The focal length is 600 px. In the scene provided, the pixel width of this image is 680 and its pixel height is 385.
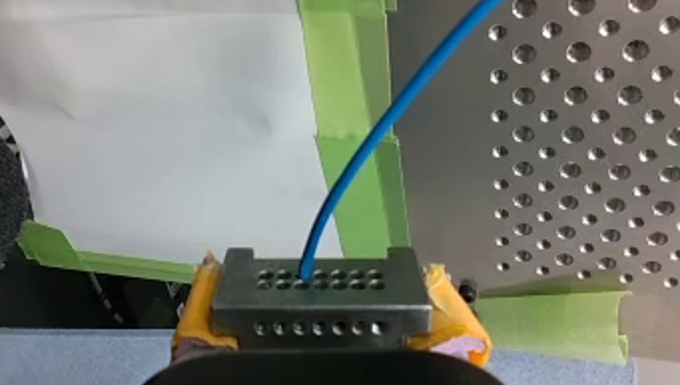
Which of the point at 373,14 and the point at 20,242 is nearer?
the point at 373,14

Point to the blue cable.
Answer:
(363,156)

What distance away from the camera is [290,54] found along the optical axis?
11.07 inches

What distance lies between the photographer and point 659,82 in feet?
0.792

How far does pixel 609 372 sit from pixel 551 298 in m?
0.090

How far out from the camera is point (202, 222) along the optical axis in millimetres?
397

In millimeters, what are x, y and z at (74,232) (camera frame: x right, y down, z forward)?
(-208, 31, 462)

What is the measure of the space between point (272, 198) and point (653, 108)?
20.0 cm

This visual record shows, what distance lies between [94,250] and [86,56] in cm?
18.7

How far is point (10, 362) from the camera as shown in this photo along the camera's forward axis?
18.13 inches

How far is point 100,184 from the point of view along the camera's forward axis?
41.3cm

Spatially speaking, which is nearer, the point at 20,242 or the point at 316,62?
the point at 316,62

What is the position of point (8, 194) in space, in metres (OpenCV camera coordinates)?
(-0.236, 0.001, 0.418)

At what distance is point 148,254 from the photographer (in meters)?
0.449

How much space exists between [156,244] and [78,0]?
18.6 centimetres

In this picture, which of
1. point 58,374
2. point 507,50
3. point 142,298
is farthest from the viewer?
point 142,298

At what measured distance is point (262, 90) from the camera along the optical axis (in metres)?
0.302

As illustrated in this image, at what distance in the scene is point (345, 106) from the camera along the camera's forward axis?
0.956ft
